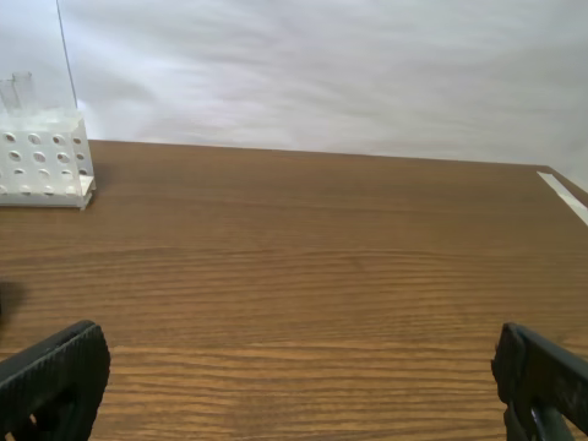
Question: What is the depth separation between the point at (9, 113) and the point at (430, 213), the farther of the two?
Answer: Estimated 0.107m.

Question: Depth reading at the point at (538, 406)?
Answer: Its depth is about 0.079m.

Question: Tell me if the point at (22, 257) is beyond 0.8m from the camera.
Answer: No.

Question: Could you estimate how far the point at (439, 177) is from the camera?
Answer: Somewhere near 0.612m.

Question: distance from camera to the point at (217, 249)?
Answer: About 0.404m.

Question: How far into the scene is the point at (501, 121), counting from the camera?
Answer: It's about 0.644m away.

